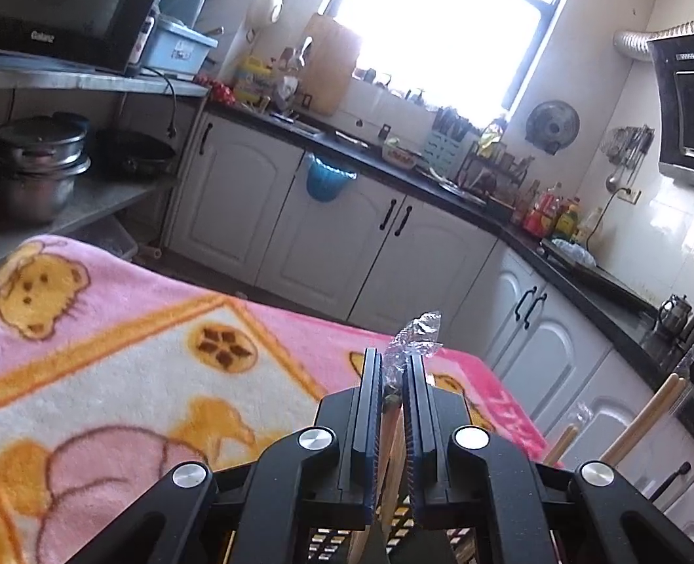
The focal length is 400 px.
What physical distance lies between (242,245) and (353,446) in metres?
1.553

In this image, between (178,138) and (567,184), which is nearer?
(178,138)

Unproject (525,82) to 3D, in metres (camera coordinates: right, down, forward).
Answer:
(0.920, -1.044, 1.784)

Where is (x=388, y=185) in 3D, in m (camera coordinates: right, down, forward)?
(0.152, -0.357, 1.459)

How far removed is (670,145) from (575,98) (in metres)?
0.745

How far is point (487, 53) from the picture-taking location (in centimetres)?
182.8

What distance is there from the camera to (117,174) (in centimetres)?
113.3

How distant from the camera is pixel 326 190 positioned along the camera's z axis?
55.41 inches

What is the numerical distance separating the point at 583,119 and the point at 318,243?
5.229ft

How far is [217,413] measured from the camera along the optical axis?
381mm

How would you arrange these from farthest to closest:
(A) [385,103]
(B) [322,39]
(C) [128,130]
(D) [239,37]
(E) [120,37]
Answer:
(A) [385,103] > (B) [322,39] > (D) [239,37] > (C) [128,130] > (E) [120,37]

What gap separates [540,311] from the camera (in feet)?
3.640

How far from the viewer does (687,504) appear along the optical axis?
416mm

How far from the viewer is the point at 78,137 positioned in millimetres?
702

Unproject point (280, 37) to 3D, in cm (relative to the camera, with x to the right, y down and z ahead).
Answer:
(-35.4, -118.7, 170.8)

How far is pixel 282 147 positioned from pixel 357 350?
40.62 inches

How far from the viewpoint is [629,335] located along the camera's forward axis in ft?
2.330

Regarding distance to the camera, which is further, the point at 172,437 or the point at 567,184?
the point at 567,184

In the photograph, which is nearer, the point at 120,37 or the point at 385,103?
the point at 120,37

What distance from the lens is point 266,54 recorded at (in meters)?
1.735

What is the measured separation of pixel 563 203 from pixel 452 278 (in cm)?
75.5

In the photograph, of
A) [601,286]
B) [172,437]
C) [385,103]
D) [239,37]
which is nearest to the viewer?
[172,437]

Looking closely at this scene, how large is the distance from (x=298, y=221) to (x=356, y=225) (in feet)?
0.721
